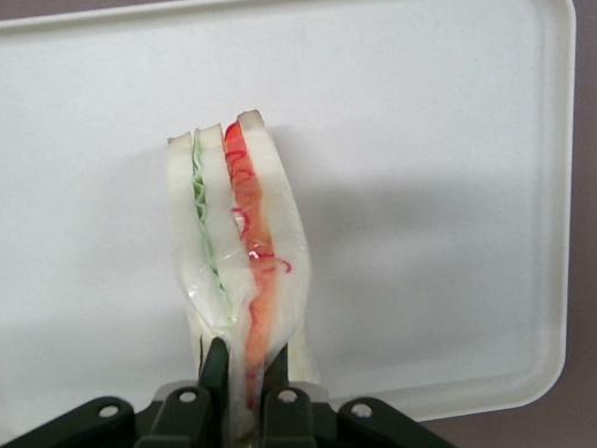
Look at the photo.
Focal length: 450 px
Pixel x=293, y=23 has a depth from the camera of 24.1 cm.
In camera coordinates, pixel x=258, y=433 has a depth of 12.7 cm.
The distance from pixel x=109, y=92 to pixel x=499, y=178 is 23.2 cm.
The scene depth at pixel x=324, y=44 is 24.5 cm.
Measured in 3D, the distance from pixel x=293, y=23 to pixel x=171, y=95 is 7.8 cm.
From the look of it, pixel x=109, y=92 is 24.1 cm from the camera.
From the lens, pixel x=499, y=178 is about 27.1 cm away.
